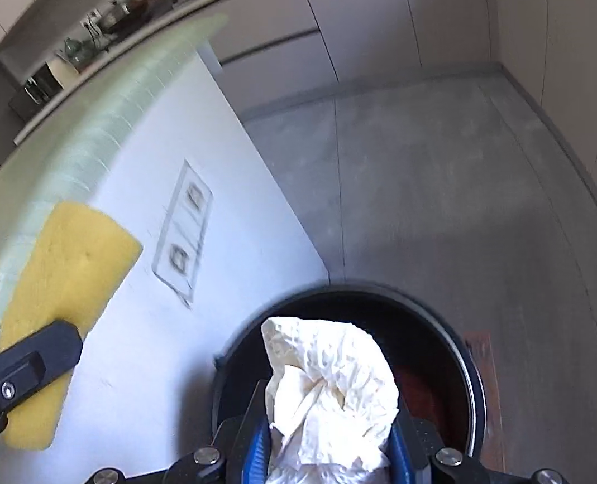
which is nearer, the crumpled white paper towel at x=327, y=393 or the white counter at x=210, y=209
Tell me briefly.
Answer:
The crumpled white paper towel, by the look of it.
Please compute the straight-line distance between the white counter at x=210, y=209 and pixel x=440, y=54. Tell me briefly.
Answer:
They're about 155.5 centimeters apart.
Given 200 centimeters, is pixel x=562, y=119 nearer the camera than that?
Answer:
yes
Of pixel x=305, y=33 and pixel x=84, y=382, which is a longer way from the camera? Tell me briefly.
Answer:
Pixel x=305, y=33 is further away.
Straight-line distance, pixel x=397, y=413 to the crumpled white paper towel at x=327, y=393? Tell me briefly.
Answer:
My estimate is 2.2 centimeters.
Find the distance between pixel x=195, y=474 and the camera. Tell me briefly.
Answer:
It's about 6.3 centimeters away.
